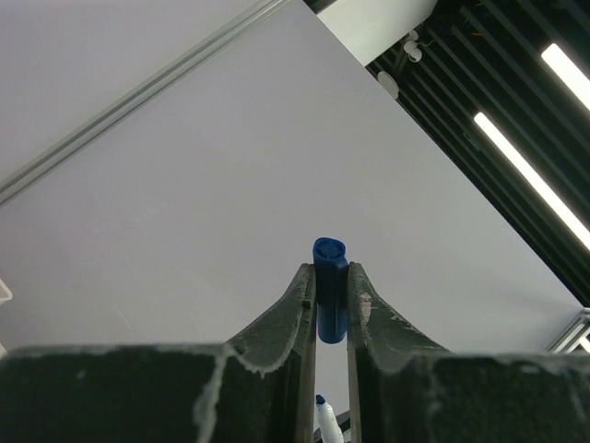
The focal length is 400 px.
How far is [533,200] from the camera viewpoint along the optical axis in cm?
233.5

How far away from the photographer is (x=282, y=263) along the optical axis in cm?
85.4

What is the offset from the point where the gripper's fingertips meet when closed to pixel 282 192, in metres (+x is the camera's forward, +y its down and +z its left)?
(0.732, -0.083, 0.039)

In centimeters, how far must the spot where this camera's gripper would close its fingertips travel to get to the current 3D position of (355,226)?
72.2

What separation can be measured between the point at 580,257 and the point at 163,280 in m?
2.54

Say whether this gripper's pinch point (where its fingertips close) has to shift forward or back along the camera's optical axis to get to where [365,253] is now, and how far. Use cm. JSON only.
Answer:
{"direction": "forward", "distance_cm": 70.1}

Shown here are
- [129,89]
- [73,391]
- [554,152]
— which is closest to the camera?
[73,391]

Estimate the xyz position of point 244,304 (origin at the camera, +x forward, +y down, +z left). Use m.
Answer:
(0.844, 0.172, 0.102)

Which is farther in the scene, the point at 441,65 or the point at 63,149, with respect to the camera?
the point at 441,65

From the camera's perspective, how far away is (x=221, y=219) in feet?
2.87

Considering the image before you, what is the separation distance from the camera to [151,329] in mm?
841

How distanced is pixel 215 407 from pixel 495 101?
241.3 centimetres

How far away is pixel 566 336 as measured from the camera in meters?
0.79

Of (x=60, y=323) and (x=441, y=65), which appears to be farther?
(x=441, y=65)

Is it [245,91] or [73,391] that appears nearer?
[73,391]

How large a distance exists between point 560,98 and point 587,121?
0.17 meters

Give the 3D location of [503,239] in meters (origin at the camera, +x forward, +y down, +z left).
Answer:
(0.842, 0.040, -0.465)

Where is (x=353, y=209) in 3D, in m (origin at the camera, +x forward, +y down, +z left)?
(0.867, -0.027, -0.130)

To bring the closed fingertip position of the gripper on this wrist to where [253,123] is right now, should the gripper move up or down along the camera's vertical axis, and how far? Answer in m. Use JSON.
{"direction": "up", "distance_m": 0.239}

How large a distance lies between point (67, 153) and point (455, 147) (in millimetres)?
2407

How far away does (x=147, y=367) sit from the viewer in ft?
0.11

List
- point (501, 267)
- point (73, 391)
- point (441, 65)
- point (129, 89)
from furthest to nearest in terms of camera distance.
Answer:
point (441, 65), point (129, 89), point (501, 267), point (73, 391)

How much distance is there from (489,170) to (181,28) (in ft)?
7.22

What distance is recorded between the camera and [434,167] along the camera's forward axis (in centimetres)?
87.6

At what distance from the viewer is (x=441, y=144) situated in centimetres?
276.9

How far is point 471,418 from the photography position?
0.096 feet

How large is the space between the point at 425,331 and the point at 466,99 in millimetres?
1936
